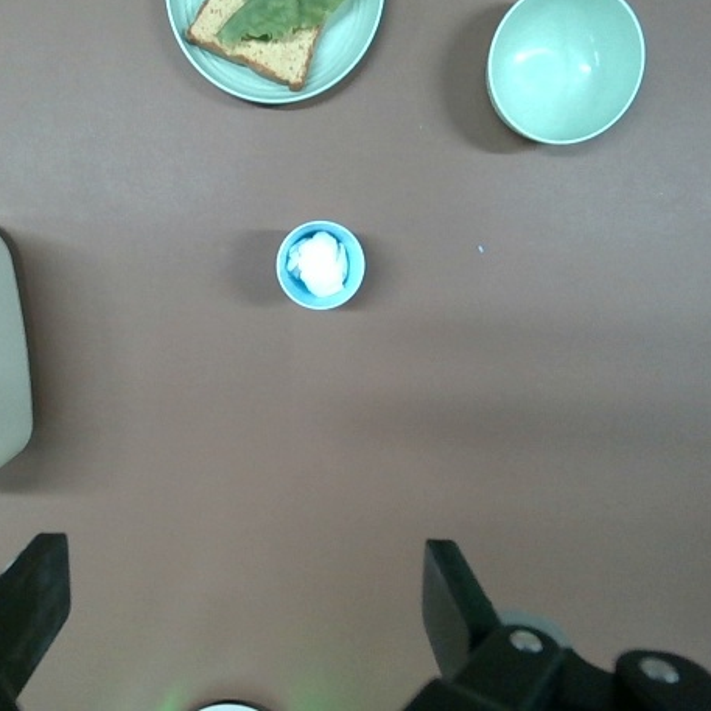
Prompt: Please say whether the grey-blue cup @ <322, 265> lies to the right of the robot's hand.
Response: Yes

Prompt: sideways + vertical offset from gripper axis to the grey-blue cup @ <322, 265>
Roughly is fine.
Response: Right 5 cm; up 10 cm

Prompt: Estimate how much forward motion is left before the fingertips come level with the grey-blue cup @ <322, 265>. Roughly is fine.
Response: ~43 cm

